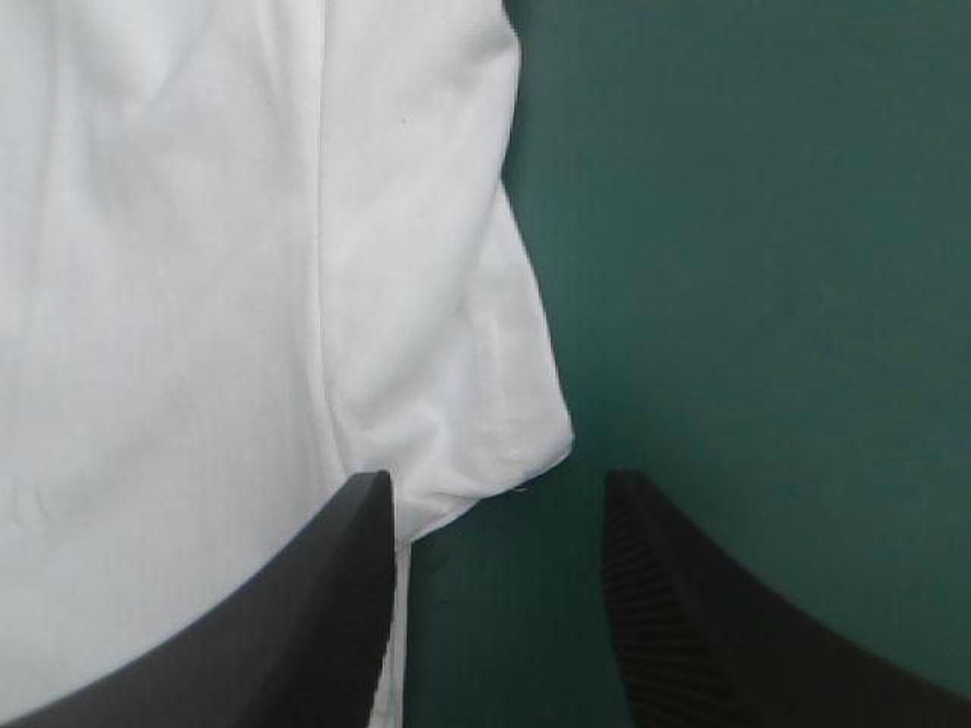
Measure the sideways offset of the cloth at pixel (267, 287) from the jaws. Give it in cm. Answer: 6.2 left
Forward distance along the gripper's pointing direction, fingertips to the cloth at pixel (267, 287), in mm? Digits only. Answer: 96
